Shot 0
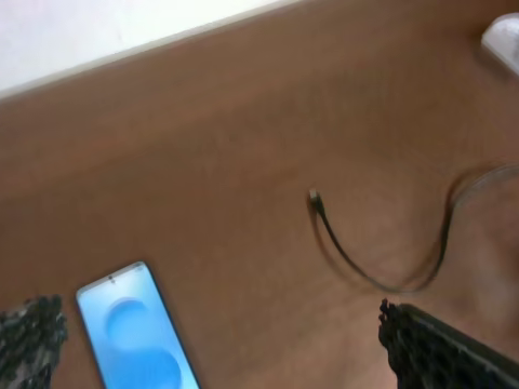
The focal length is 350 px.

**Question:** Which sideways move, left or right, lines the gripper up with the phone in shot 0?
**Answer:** left

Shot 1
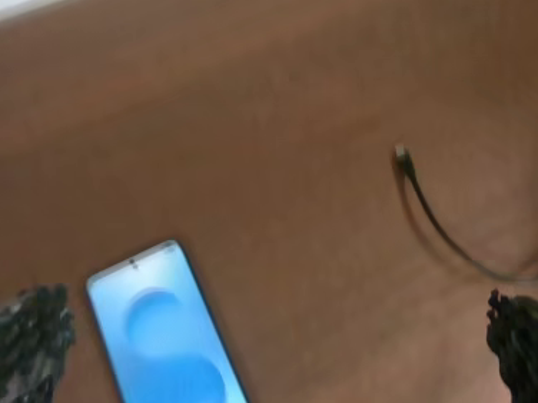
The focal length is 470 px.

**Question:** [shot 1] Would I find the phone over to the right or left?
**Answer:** left

